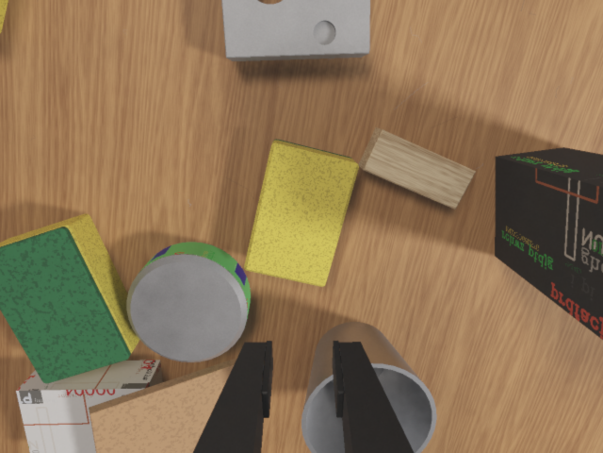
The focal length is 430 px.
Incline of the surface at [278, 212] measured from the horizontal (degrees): 0°
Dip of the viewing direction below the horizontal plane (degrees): 73°
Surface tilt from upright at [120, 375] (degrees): 0°
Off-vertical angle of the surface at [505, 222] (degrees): 0°
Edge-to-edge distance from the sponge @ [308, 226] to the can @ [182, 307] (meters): 0.01 metres
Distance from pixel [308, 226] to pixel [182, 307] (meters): 0.10 metres
